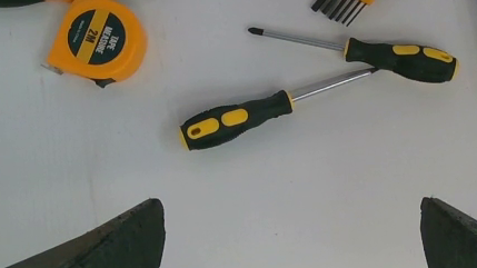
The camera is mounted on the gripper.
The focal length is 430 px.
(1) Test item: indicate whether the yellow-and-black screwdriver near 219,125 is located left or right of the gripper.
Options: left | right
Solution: left
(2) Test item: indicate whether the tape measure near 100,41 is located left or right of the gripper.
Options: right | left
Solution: left
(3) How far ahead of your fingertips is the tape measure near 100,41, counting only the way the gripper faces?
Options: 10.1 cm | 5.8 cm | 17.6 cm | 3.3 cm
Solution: 17.6 cm
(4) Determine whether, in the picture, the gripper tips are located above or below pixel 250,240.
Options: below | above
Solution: above
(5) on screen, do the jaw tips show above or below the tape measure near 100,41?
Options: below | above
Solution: below
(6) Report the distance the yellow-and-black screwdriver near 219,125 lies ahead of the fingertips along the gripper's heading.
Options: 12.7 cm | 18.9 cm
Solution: 12.7 cm
